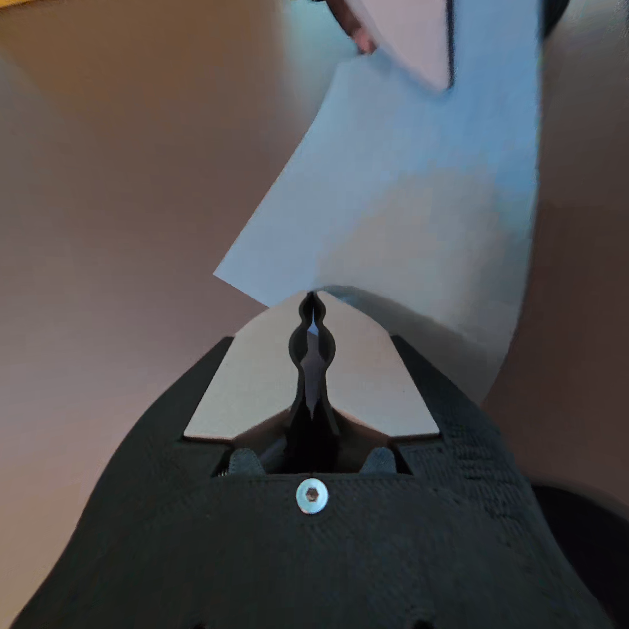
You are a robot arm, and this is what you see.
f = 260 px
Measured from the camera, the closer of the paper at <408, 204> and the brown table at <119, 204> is the paper.
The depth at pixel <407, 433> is 2.5 inches.
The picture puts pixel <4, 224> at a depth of 7.3 inches.
